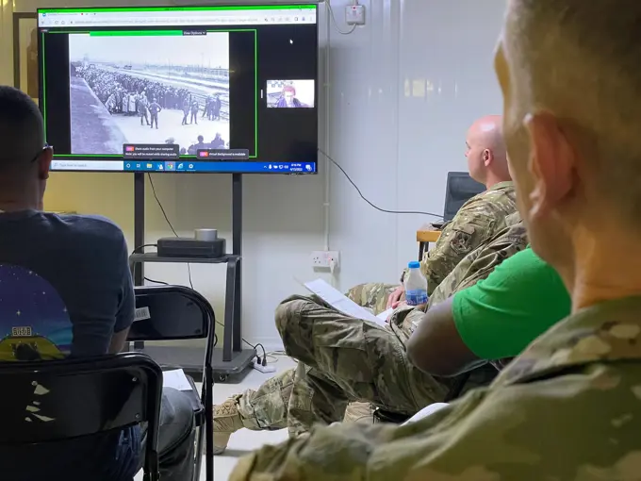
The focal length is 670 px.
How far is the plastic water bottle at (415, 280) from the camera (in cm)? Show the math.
Edges: (412, 260), (416, 305)
Physical span ≈ 14.4 cm
Apparent span = √((416 - 412)² + (305 - 260)²) = 45 px
Distance = focal length × physical span / apparent span = 670 × 14.4 / 45 = 214.4 cm
